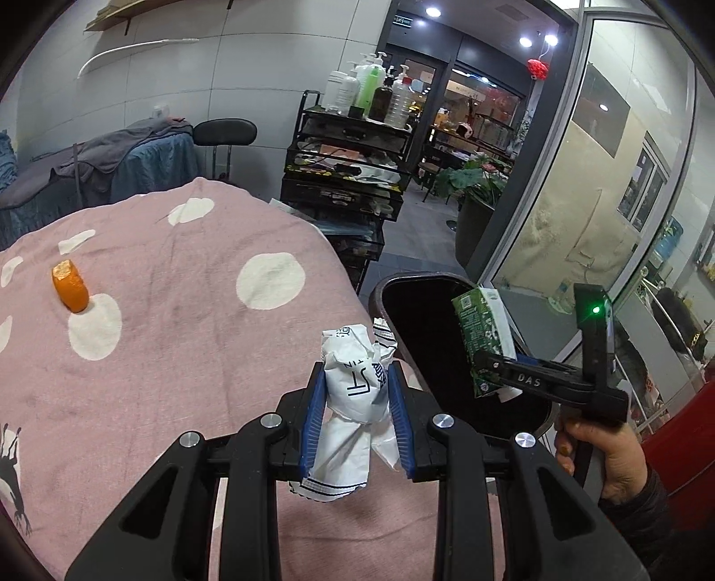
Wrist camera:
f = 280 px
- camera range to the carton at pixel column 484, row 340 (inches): 10.8
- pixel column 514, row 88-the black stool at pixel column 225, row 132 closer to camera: black stool at pixel column 225, row 132
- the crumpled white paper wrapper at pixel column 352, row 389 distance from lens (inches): 4.5
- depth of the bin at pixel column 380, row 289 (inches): 14.7
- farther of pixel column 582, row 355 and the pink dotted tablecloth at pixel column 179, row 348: pink dotted tablecloth at pixel column 179, row 348
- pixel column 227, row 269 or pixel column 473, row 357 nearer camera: pixel column 227, row 269
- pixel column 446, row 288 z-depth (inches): 18.0
